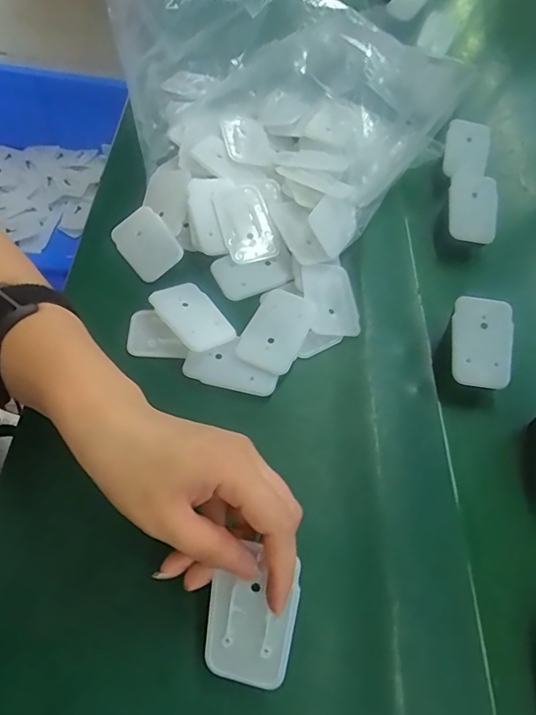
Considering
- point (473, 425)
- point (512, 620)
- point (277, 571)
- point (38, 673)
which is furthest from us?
point (473, 425)

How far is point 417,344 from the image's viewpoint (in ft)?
1.170

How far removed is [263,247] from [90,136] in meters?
0.540

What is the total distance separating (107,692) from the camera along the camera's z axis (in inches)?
9.64

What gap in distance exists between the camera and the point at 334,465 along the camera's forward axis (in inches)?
12.45

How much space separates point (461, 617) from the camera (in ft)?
0.924

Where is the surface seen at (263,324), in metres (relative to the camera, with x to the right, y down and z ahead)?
(-0.003, -0.025, 0.351)

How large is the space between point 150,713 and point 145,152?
0.411m

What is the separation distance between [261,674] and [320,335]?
22.2 centimetres

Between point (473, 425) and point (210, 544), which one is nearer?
point (210, 544)

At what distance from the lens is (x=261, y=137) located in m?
0.442

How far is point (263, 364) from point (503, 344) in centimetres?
17.6

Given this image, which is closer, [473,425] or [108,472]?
[108,472]

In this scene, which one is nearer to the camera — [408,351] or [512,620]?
[512,620]

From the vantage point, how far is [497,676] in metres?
0.267

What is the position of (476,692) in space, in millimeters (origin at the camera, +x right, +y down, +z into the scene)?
(124, 199, 273)

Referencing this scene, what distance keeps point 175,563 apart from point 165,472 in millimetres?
65

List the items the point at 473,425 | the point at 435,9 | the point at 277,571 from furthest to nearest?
the point at 435,9 > the point at 473,425 > the point at 277,571

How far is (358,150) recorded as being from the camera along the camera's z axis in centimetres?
43.7

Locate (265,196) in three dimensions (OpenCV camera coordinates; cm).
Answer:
(-0.2, -14.0, 39.9)

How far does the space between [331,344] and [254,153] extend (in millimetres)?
207

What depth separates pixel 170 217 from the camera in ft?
1.312

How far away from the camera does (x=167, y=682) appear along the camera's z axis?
9.77 inches
